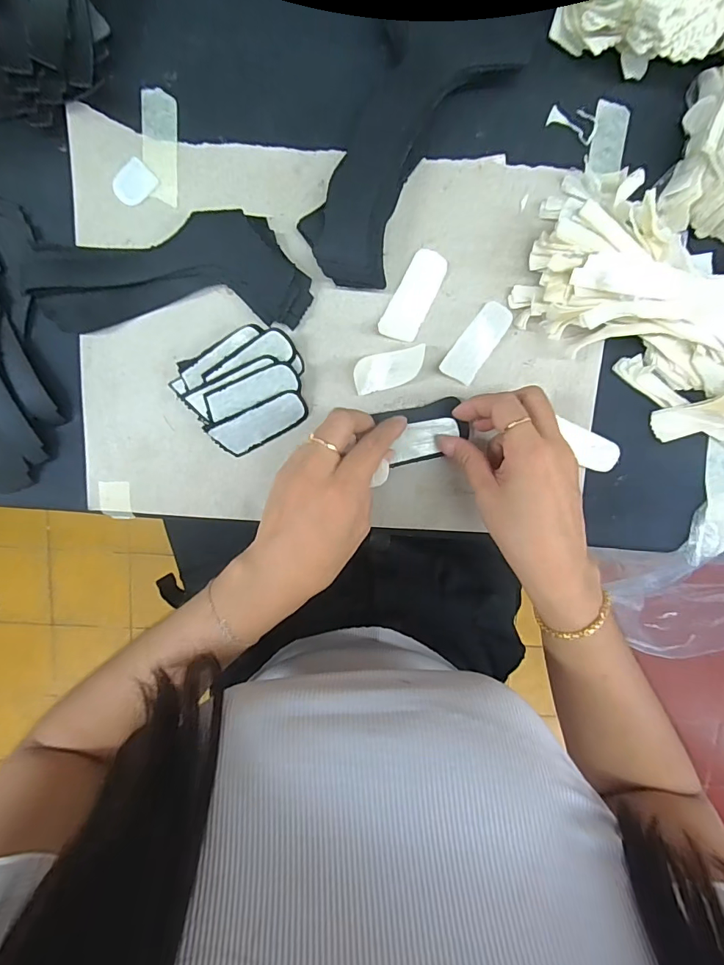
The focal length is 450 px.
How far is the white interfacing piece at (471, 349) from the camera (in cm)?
33.5
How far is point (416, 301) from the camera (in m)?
0.327
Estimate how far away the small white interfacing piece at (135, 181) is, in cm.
31.8
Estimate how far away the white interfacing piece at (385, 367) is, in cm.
33.7
